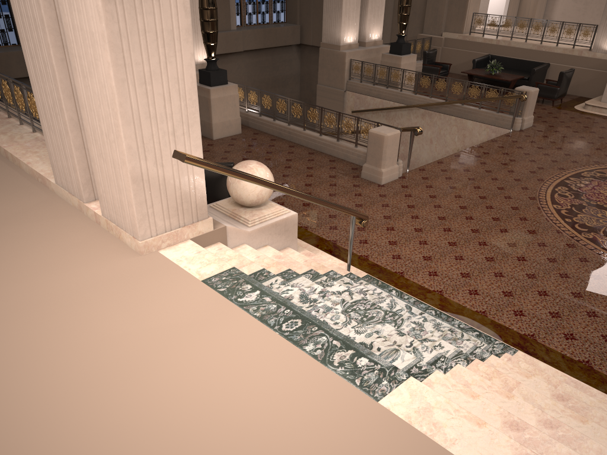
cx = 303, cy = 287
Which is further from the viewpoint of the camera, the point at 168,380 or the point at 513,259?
the point at 513,259

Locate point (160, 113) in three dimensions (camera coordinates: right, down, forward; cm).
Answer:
(-111, -135, 406)

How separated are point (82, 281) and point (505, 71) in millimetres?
14444

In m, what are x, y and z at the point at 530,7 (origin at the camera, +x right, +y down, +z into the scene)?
(8.25, -10.20, 19.01)

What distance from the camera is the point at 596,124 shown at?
1187 centimetres

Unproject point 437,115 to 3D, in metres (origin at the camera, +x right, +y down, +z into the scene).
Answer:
(3.21, -4.12, 12.49)

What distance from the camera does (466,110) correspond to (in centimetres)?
1195

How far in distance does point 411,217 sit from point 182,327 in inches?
186

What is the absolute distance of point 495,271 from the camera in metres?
6.26

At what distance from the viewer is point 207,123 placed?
1027cm

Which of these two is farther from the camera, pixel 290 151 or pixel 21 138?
pixel 290 151

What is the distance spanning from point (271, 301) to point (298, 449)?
1.40m

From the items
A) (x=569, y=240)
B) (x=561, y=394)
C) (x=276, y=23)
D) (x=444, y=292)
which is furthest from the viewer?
(x=276, y=23)

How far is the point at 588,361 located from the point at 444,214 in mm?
3293

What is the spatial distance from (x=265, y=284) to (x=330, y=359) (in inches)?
47.9

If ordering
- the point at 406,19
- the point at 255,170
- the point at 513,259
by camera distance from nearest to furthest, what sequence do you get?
the point at 255,170 < the point at 513,259 < the point at 406,19

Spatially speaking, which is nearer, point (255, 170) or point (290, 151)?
point (255, 170)

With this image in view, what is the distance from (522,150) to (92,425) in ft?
31.8

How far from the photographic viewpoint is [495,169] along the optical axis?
363 inches

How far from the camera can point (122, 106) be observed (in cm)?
383

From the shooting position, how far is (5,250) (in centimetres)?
448

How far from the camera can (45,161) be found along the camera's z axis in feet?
19.6

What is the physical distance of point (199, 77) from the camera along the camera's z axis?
10141 millimetres
